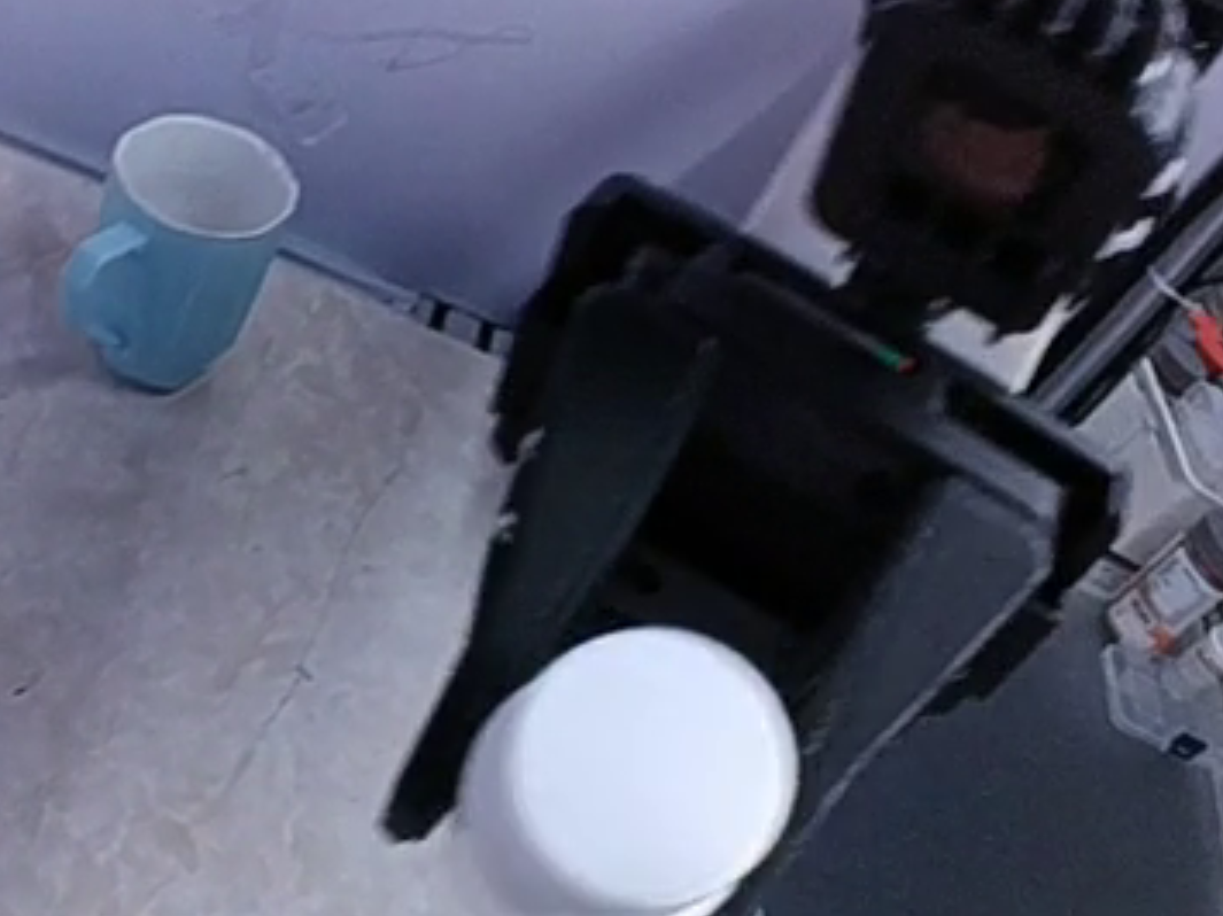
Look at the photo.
Q: To grasp the pale blue mug, what opening width is needed in m? Tell me briefly.
A: Something like 0.075 m.
Q: Tell me the distance from the viewpoint to the pale blue mug. Answer in m. Tell me briefly.
A: Around 0.529 m.
Q: Okay, and how long is the pale blue mug in m? Tell me briefly.
A: I'd put the pale blue mug at 0.127 m.
